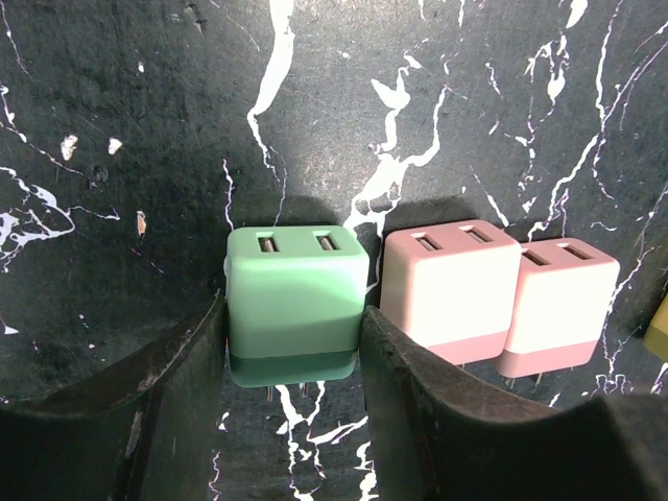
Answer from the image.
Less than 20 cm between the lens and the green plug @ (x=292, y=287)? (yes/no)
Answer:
yes
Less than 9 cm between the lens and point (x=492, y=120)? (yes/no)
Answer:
no
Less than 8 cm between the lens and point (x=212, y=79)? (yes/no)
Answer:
no
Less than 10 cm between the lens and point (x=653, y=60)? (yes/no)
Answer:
no
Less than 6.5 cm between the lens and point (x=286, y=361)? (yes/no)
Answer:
no
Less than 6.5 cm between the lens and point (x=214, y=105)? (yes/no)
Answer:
no
